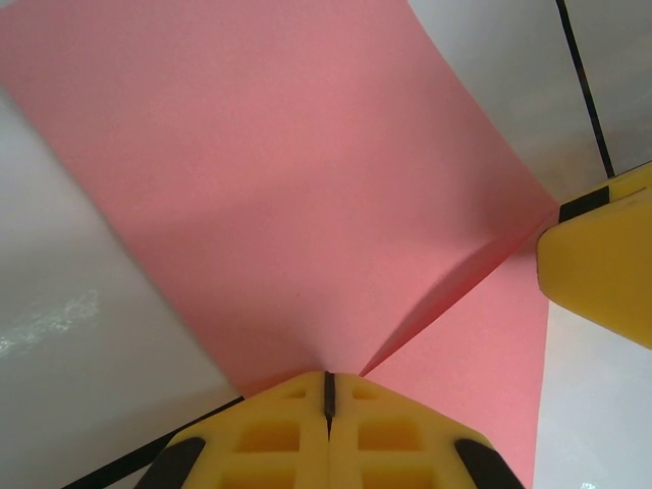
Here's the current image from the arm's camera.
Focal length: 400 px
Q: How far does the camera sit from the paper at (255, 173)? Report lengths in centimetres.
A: Measured from the camera, the paper at (255, 173) is 9.2 cm away.
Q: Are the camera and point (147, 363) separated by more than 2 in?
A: yes
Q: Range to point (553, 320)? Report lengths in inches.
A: The camera is separated from point (553, 320) by 4.9 in.
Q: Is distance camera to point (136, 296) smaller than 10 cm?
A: yes
